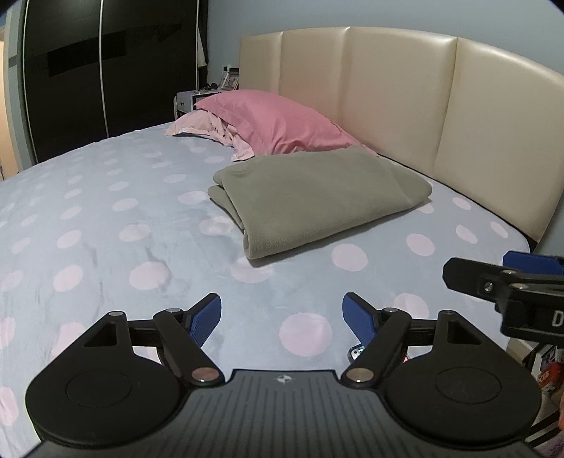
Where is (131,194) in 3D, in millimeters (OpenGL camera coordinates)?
(-408, 114, -621)

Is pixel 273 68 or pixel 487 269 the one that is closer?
pixel 487 269

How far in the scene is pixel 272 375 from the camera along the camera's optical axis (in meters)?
0.062

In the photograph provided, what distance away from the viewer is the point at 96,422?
0.035m

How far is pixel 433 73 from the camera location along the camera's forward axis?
640 mm

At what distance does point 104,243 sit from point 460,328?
0.563 metres

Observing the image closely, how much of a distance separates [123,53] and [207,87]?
2.806 ft

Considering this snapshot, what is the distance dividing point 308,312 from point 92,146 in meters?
1.416

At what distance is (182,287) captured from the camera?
374mm

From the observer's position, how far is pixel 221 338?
12.15 inches

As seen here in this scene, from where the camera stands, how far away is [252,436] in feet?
0.134

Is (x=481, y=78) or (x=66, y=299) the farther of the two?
(x=481, y=78)

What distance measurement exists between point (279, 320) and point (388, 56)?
3.119 feet

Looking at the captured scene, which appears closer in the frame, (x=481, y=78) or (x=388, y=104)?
(x=481, y=78)

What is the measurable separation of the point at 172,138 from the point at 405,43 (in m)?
1.039

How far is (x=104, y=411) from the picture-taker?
0.039 metres

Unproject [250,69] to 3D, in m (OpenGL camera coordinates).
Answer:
(-0.200, 1.037, -1.389)

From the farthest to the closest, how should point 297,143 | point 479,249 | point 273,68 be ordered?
1. point 273,68
2. point 297,143
3. point 479,249

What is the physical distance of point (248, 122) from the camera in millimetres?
850

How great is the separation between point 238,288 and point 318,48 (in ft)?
3.700

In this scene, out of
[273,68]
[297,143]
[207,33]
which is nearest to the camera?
[297,143]

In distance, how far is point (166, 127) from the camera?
1.282 meters

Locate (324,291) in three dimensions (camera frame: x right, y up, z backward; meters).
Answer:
(0.062, -0.082, -0.386)
